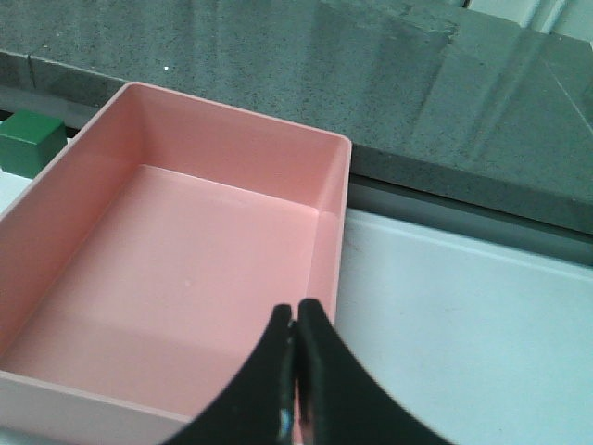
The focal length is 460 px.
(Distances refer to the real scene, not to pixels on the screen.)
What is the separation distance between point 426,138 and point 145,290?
0.350 metres

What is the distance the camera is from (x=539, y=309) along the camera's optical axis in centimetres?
50.7

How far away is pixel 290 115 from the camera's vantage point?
20.13 inches

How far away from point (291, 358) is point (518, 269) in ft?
1.758

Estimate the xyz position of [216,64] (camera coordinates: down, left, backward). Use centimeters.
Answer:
(-18.0, 9.4, -56.0)

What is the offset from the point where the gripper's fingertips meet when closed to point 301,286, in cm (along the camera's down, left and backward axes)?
(4.3, -0.5, -33.8)

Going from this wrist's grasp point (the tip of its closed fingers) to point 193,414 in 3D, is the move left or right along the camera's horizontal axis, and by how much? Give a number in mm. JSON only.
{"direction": "left", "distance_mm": 78}

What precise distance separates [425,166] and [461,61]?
1.098ft

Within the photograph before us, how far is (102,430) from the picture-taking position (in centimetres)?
27.5

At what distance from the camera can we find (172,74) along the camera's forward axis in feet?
1.700

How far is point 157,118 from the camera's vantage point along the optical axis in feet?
1.617

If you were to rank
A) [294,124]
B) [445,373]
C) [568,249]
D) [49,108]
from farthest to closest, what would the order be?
[568,249] > [49,108] > [294,124] > [445,373]

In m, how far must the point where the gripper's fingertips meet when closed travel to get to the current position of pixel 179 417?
0.165

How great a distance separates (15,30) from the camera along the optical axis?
0.512m

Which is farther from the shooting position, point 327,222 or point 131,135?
point 131,135

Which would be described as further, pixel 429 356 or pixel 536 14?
pixel 536 14

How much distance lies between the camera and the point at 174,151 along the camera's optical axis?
52.0 centimetres

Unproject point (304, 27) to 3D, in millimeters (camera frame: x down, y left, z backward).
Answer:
(-286, -17, -712)

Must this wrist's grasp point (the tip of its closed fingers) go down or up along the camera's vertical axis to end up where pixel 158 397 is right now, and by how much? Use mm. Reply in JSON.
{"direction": "down", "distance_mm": 108}

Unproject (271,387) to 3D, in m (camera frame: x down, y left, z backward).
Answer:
(0.029, 0.004, -0.076)

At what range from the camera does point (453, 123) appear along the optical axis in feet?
1.893

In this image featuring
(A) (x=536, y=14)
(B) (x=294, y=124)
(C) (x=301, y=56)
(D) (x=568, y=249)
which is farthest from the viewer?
(A) (x=536, y=14)

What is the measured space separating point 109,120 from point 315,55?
32.0 centimetres

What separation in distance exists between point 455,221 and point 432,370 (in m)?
0.206

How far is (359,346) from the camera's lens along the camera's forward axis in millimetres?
422

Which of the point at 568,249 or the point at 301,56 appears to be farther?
the point at 301,56

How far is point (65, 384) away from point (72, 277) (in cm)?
9.8
